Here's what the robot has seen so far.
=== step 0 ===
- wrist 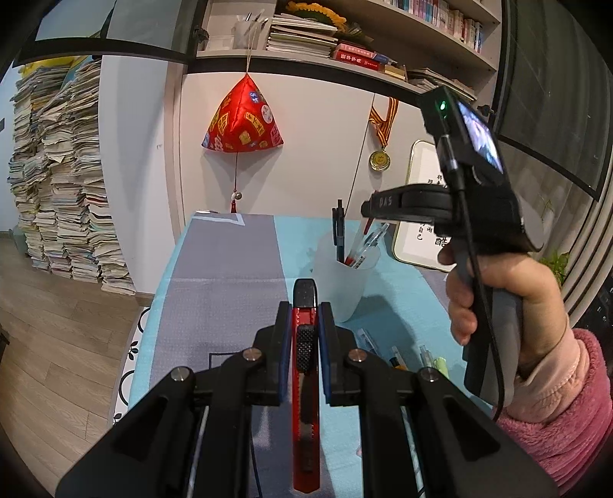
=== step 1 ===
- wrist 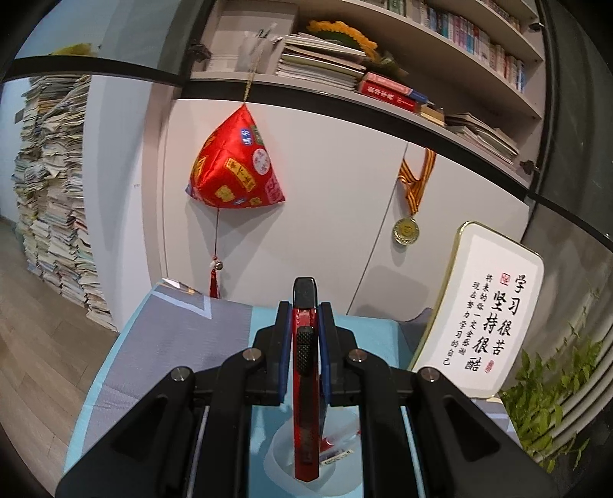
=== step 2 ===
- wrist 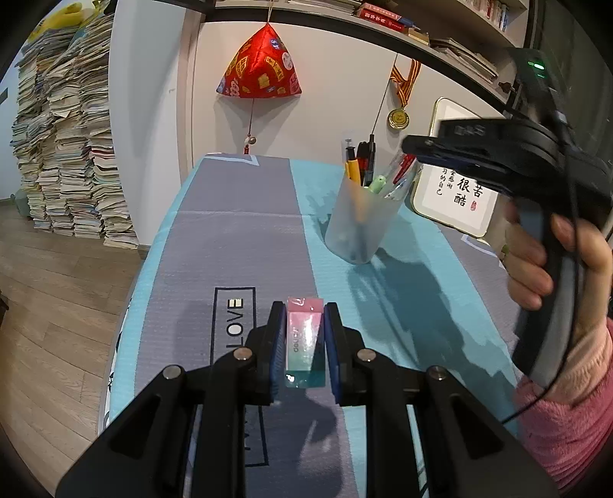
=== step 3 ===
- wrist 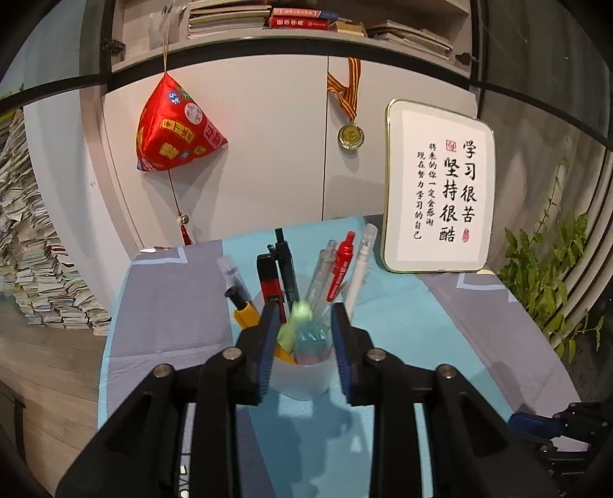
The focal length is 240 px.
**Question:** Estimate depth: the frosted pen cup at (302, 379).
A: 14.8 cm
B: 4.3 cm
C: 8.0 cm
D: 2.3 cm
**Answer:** A

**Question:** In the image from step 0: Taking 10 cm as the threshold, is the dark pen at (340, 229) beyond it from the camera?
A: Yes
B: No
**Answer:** A

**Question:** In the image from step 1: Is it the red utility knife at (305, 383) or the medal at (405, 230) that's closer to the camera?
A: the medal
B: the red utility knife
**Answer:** B

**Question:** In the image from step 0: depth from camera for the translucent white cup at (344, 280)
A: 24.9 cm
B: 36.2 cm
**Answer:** A

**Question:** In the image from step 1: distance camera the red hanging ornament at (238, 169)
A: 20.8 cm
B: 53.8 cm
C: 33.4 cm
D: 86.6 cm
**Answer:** C

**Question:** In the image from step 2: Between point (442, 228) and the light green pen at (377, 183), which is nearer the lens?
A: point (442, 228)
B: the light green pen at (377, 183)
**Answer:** B

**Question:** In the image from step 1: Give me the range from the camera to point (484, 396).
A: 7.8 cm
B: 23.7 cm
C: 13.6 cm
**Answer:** B

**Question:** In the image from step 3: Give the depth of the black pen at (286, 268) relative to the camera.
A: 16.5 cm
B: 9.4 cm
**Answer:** A

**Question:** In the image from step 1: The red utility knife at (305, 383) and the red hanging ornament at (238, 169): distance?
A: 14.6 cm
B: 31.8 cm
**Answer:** B

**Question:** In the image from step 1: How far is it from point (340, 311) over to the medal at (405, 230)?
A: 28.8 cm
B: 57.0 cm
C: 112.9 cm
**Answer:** A

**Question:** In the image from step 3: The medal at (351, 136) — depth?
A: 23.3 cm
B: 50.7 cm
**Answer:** B

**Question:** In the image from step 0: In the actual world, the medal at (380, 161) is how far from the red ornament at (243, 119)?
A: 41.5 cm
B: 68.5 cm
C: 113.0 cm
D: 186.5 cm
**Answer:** A

